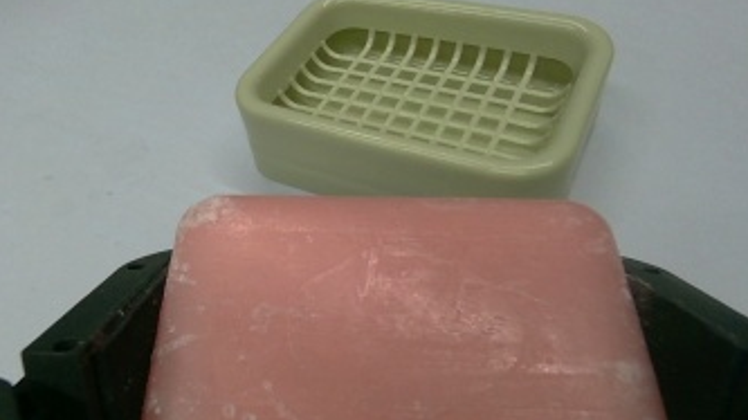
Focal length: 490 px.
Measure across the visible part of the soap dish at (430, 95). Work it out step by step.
True size ≈ 12.2 cm
Opposite edges: (236, 91), (598, 97)
Apparent size = √((598 − 236)² + (97 − 91)²) = 362 px
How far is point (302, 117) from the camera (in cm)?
16.6
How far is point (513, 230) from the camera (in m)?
0.076
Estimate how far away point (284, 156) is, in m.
0.180
